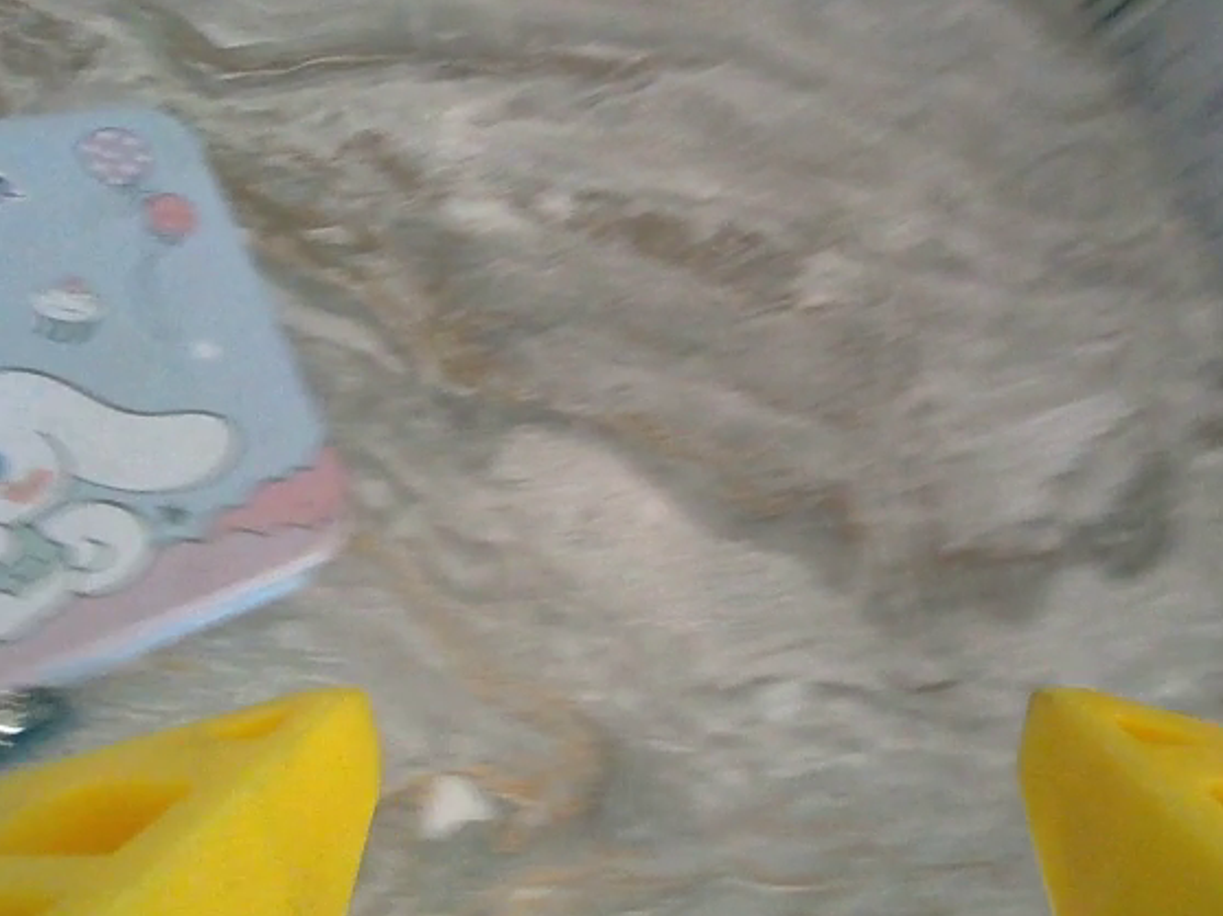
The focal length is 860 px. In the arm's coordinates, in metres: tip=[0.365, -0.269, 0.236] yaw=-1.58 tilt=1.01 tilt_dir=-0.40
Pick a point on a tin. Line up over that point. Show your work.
Tin: at (106, 456)
Where the gripper would land: (323, 782)
Offset right in the picture: about -0.073 m
Offset up in the picture: about 0.065 m
Picture right, in the arm's axes = (cos(yaw), sin(yaw)) = (cos(-1.58), sin(-1.58)) = (-0.009, -1.000)
Picture up, in the arm's axes = (-sin(yaw), cos(yaw)) = (1.000, -0.009)
Move = offset right * picture right + offset up * picture up = -0.073 * (-0.009, -1.000) + 0.065 * (1.000, -0.009) = (0.066, 0.072) m
Goal = tip + move = (0.365, -0.269) + (0.066, 0.072) = (0.431, -0.197) m
Distance to move = sqrt(0.066^2 + 0.072^2) = 0.098 m
Lined up before the move (within 0.02 m)? 0.098 >= 0.02, so no
